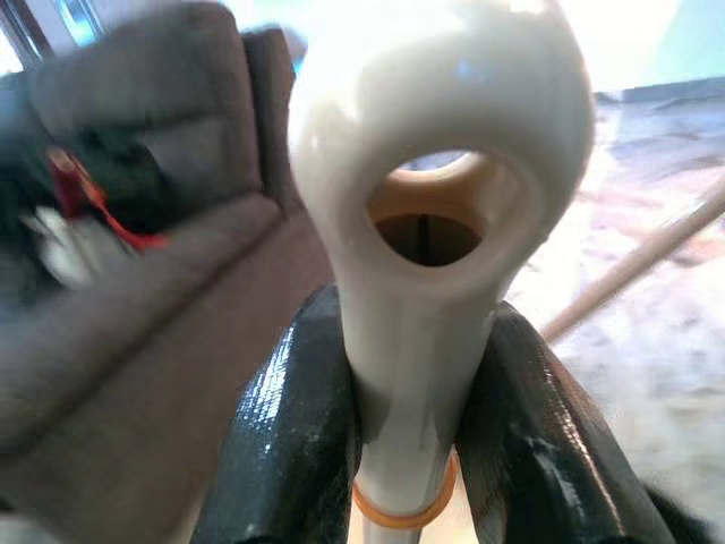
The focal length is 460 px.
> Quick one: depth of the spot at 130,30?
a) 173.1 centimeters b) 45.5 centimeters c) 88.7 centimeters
c
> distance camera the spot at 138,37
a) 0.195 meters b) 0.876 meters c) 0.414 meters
b
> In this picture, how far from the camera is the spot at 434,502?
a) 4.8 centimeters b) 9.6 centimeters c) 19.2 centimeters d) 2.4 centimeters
b
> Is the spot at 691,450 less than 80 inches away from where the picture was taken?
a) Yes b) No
a
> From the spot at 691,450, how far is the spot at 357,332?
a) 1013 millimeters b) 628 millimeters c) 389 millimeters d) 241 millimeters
a
